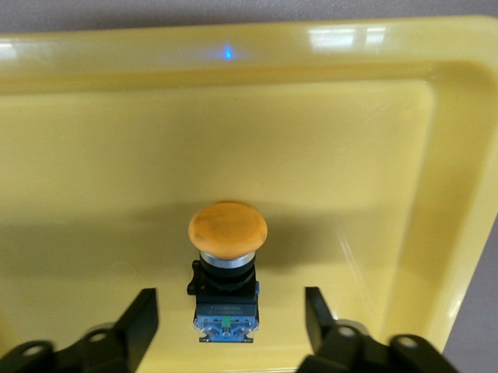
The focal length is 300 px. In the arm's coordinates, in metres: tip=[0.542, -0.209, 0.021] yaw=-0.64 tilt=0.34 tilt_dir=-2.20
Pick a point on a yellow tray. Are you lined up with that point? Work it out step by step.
Yellow tray: pixel (352, 128)
Spot straight below the gripper: (230, 297)
Gap right in the picture ≈ 0.061 m
Gap up in the picture ≈ 0.086 m
Picture right, in the arm's axes = (cos(yaw), sin(yaw)) = (cos(-0.64), sin(-0.64)) = (0.802, -0.597)
Picture up, in the arm's axes = (-sin(yaw), cos(yaw)) = (0.597, 0.802)
Move = gap right × picture right + gap up × picture up = 0.061 × (0.802, -0.597) + 0.086 × (0.597, 0.802) = (0.100, 0.033) m
Target = tip + move = (0.542, -0.209) + (0.100, 0.033) = (0.642, -0.176) m
Distance to move = √(0.100² + 0.033²) = 0.105 m
Lined up (within 0.02 m)? 0.105 ≥ 0.02, so no
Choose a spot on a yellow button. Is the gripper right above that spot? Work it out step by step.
Yellow button: pixel (227, 229)
Spot straight below the gripper: (230, 297)
Gap right in the picture ≈ -0.001 m
Gap up in the picture ≈ 0.042 m
Picture right, in the arm's axes = (cos(yaw), sin(yaw)) = (cos(-0.64), sin(-0.64)) = (0.802, -0.597)
Picture up, in the arm's axes = (-sin(yaw), cos(yaw)) = (0.597, 0.802)
Move = gap right × picture right + gap up × picture up = -0.001 × (0.802, -0.597) + 0.042 × (0.597, 0.802) = (0.024, 0.034) m
Target = tip + move = (0.542, -0.209) + (0.024, 0.034) = (0.566, -0.175) m
Distance to move = √(0.024² + 0.034²) = 0.042 m
Lined up (within 0.02 m)? 0.042 ≥ 0.02, so no
